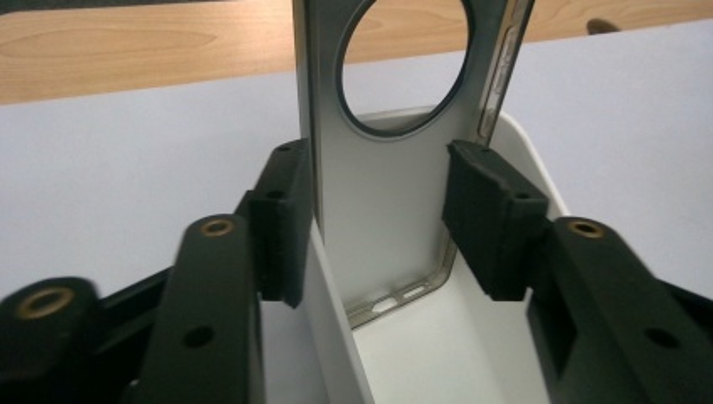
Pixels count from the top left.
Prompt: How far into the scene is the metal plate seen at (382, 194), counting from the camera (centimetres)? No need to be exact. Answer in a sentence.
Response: Looking through the camera, the metal plate seen at (382, 194) is about 15 cm away.

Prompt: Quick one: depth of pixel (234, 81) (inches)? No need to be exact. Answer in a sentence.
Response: The z-distance from the camera to pixel (234, 81) is 10 in.

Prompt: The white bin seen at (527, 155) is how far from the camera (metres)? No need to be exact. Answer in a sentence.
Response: The camera is separated from the white bin seen at (527, 155) by 0.15 m.

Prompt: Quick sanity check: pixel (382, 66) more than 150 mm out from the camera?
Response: yep

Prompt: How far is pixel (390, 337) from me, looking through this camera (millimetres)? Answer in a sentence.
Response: Looking through the camera, pixel (390, 337) is about 194 mm away.

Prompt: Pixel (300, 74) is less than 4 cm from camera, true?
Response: nope

